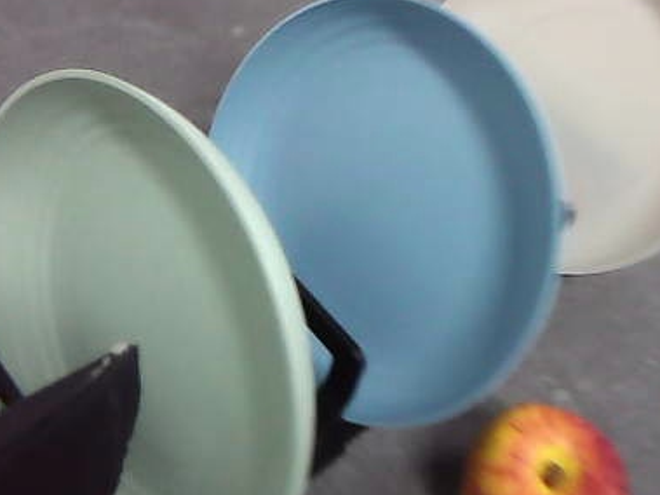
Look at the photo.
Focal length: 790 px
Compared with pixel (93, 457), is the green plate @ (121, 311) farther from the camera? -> Yes
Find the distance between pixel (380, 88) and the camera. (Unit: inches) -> About 14.4 inches
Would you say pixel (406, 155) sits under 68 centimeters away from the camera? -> Yes
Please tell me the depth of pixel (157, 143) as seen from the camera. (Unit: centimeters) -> About 29.4 centimeters
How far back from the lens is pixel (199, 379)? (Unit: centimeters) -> About 30.7 centimeters
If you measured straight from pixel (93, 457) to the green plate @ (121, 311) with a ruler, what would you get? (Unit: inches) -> About 8.8 inches
